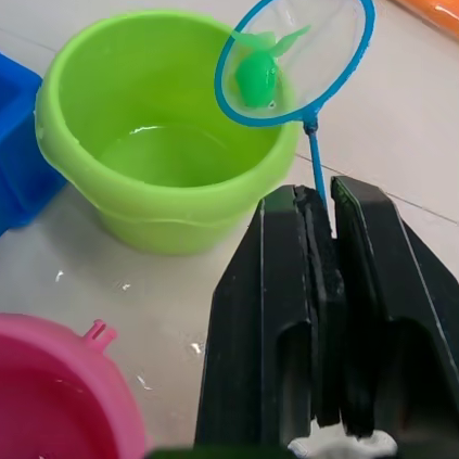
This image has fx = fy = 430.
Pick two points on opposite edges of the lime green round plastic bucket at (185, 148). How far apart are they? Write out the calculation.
True size ≈ 11.4 cm
Opposite edges: (82, 31), (244, 214)
Size in the image = sqrt((244 - 82)^2 + (214 - 31)^2) = 244 px
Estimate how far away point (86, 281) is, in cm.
23.5
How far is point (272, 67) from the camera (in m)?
0.185
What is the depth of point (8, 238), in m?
0.232
